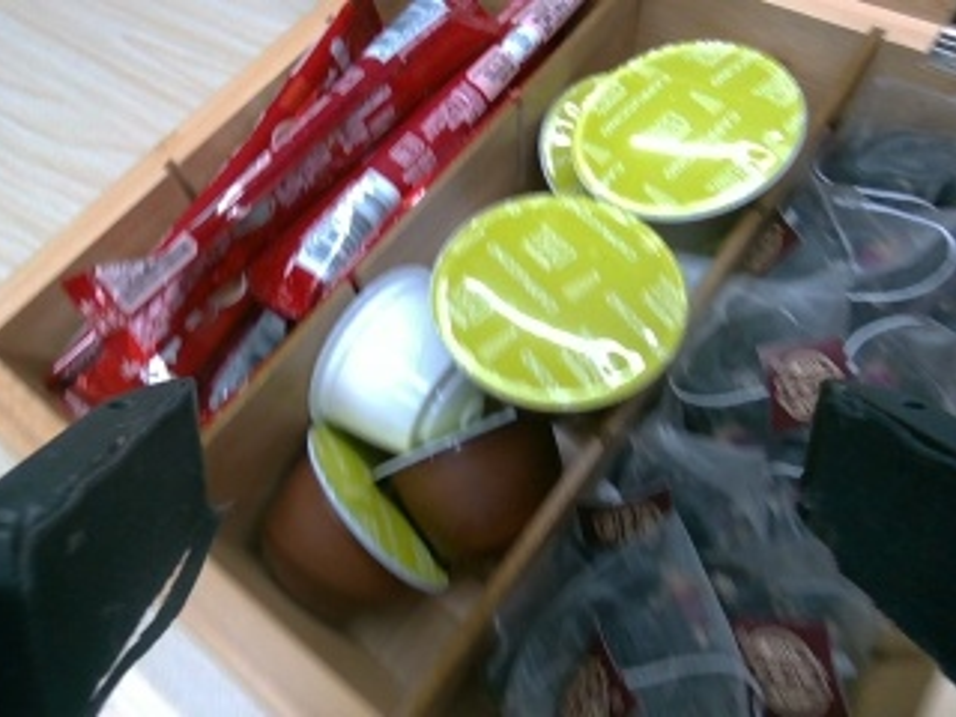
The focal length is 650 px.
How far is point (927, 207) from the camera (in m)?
0.167
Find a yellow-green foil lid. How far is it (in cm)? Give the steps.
Pixel: (557, 276)
Edge pixels: (434, 303), (685, 303)
Size in pixels = 685 − 434 = 251 px
Real size ≈ 5.1 cm
Depth = focal length × real size / size in pixels = 650 × 5.1 / 251 = 13.2 cm
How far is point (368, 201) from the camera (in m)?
0.173
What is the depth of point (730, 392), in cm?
14.6
